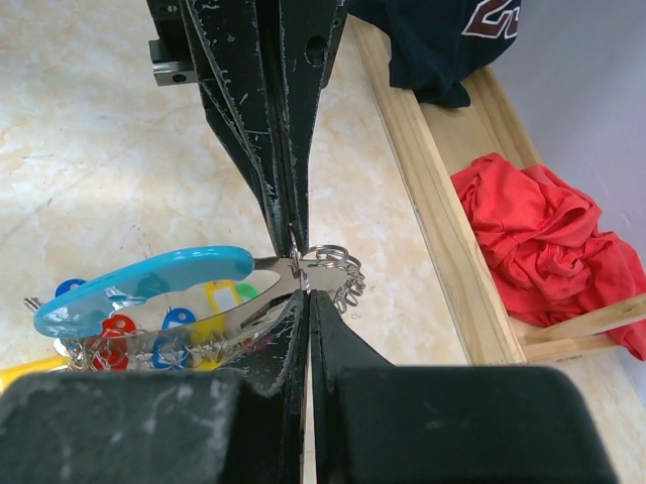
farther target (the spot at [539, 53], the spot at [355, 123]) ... The spot at [539, 53]
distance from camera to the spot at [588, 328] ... 38.3cm
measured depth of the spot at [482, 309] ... 37.8cm
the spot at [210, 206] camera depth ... 34.6cm
